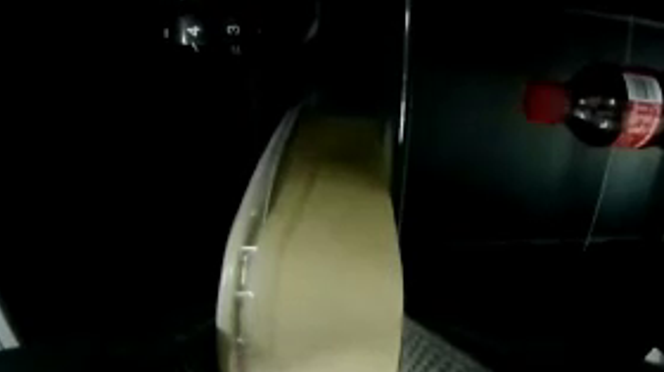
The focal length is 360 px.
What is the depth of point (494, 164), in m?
0.340
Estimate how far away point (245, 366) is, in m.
0.088
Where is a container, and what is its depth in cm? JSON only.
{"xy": [316, 283], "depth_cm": 9.5}
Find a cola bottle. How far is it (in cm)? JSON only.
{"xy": [620, 112], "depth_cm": 19.3}
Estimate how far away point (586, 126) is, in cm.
21.1
